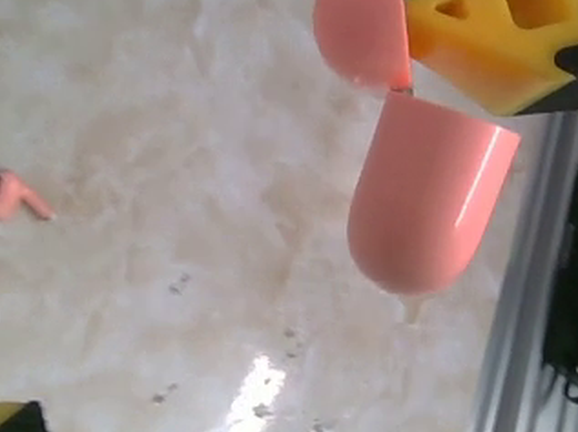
In which direction, right or left, would the pink plastic charging case at 436,166 travel across the frame if it were taken away from the middle? -> right
Which side edge of the frame is the pink plastic charging case at 436,166 farthest from: right or left? -> left
